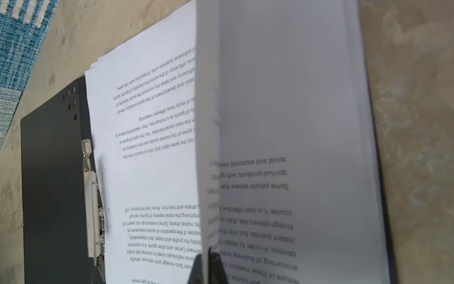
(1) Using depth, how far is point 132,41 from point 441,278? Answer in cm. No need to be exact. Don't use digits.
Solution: Twenty-three centimetres.
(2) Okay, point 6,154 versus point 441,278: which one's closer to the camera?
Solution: Point 441,278.
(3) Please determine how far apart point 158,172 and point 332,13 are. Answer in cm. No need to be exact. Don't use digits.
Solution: Fourteen centimetres.
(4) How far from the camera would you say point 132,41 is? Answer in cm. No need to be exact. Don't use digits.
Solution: Nineteen centimetres.
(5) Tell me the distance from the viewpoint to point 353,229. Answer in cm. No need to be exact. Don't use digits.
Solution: Eleven centimetres.
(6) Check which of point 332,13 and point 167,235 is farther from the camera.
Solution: Point 167,235.
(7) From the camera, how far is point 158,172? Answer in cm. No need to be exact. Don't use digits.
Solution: Seventeen centimetres.
